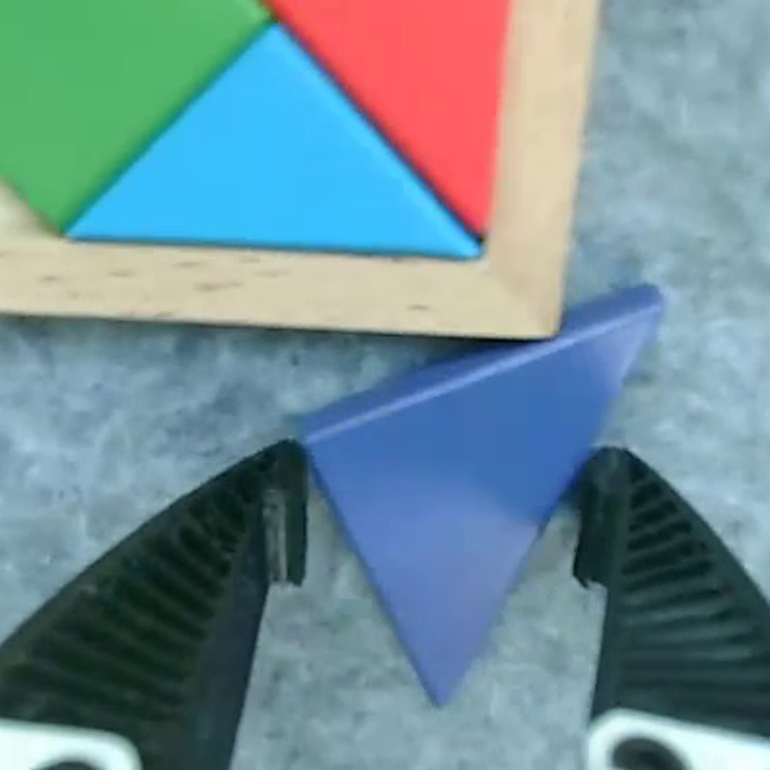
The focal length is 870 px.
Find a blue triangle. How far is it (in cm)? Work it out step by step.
Pixel: (273, 162)
Opposite edges: (273, 246), (284, 29)
Span in the image = sqrt((284 - 273)^2 + (246 - 29)^2) = 217 px
Real span ≈ 2.4 cm
Distance from the camera = focal length * real span / span in the image = 870 * 2.4 / 217 = 9.6 cm
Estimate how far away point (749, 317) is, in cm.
11.0
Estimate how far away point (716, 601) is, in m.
0.090
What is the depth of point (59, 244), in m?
0.102
